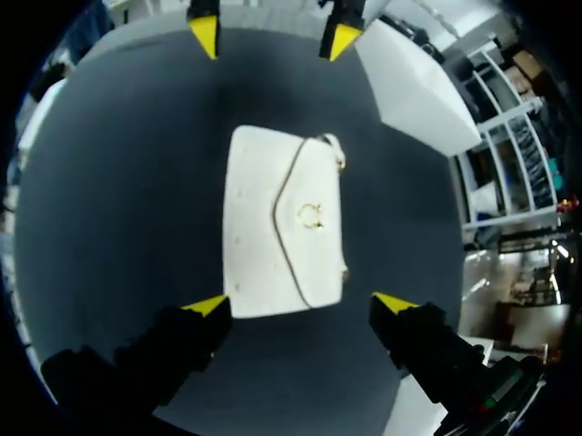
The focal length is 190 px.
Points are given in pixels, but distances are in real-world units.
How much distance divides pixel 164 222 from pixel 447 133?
61.6cm

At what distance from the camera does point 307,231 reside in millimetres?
196

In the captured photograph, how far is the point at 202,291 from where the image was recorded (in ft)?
0.67

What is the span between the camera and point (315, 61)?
327 millimetres

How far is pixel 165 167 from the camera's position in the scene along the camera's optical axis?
206 mm

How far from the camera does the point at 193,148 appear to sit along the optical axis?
0.22m

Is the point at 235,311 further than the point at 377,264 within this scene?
No

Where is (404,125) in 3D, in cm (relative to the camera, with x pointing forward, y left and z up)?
(36.4, -24.5, 23.7)

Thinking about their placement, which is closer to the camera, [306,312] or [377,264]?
[306,312]

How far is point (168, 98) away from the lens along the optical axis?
21.2cm

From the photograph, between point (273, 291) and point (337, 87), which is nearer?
point (273, 291)

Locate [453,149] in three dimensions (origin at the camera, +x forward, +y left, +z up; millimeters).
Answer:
(405, -452, 227)

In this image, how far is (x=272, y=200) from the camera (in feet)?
0.62

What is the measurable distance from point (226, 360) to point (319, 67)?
569mm

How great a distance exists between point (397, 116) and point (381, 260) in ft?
1.03

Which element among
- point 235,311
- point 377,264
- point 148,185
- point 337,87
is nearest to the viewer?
point 235,311

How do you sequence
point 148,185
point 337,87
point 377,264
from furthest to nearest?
point 337,87
point 377,264
point 148,185

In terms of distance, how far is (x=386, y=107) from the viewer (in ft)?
1.11

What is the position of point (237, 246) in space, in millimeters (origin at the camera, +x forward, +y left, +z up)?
(173, 58, -19)

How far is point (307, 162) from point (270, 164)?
43mm

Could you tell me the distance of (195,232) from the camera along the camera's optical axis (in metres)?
0.21

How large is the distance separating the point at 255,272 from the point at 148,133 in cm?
26.3

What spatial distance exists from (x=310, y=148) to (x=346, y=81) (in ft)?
0.97
